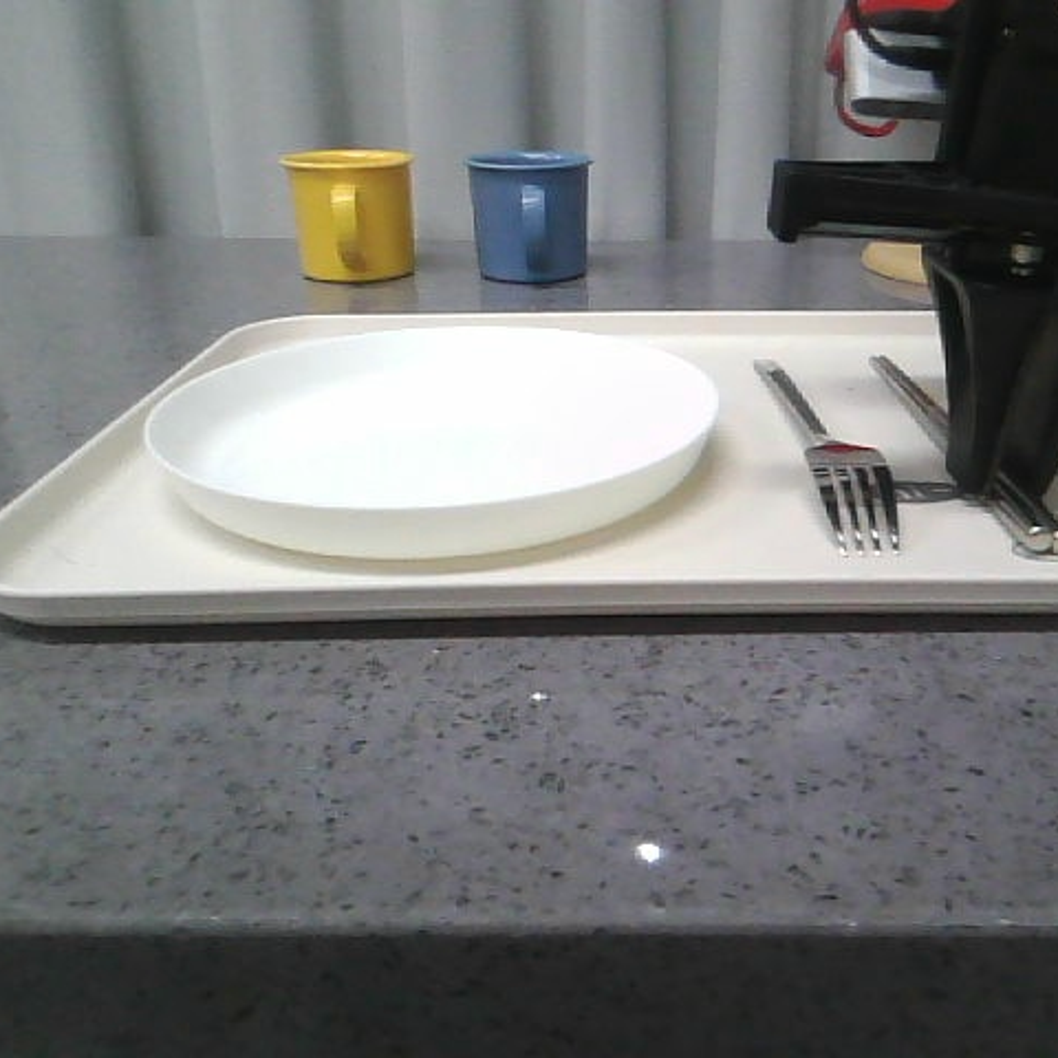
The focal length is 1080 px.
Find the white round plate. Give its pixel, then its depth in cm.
(245, 446), 37.6 cm
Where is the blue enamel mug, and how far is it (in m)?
(530, 208), 0.600 m
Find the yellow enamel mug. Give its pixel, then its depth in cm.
(351, 206), 60.6 cm
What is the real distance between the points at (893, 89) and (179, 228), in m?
0.664
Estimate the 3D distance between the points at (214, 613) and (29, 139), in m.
0.651
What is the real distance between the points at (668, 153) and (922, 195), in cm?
56.3
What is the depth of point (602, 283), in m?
0.779
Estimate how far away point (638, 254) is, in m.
0.775
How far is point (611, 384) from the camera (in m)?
0.427
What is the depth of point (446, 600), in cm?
26.0
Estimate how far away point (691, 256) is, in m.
0.834
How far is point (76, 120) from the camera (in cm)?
74.4
